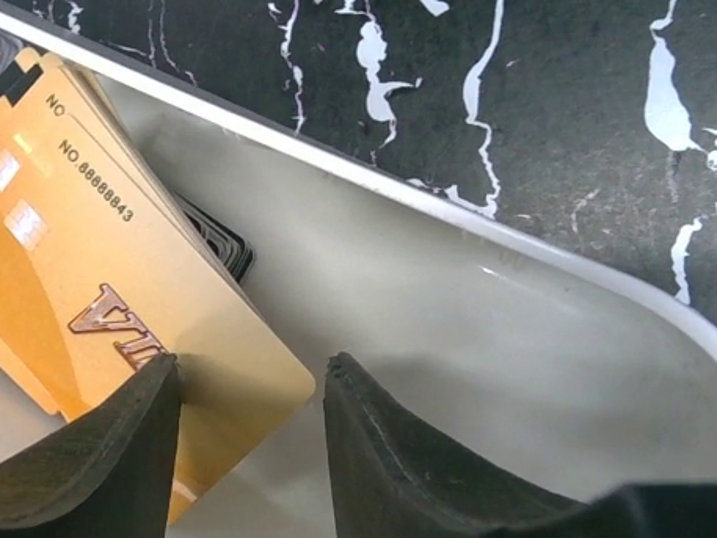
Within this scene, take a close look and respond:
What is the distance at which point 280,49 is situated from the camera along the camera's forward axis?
0.668ft

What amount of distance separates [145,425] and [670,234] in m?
0.13

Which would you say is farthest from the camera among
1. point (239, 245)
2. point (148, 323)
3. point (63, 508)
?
point (239, 245)

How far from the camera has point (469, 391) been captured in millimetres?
181

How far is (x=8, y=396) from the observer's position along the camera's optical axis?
172mm

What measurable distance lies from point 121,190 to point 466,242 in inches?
3.47

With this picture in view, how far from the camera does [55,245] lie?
0.507 ft

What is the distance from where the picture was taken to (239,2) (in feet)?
0.69

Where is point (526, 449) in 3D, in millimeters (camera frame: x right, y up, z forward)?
(41, -45, 177)

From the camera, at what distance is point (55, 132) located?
0.505 feet

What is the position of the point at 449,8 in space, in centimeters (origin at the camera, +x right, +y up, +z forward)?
(2.3, 6.9, 18.7)

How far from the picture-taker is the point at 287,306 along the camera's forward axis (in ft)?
0.65

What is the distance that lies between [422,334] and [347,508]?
77 mm

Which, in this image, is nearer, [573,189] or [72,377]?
[72,377]

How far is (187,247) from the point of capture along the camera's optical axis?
5.82 inches

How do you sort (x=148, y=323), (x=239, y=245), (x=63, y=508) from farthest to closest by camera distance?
(x=239, y=245) → (x=148, y=323) → (x=63, y=508)

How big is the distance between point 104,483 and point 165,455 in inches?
2.03

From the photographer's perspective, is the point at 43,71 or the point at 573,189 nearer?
the point at 43,71

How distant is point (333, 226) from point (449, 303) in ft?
0.13

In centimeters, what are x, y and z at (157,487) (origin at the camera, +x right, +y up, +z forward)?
(-3.6, -3.9, 11.8)

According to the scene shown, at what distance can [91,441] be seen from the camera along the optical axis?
8.9 cm

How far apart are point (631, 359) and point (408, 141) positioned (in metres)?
0.08
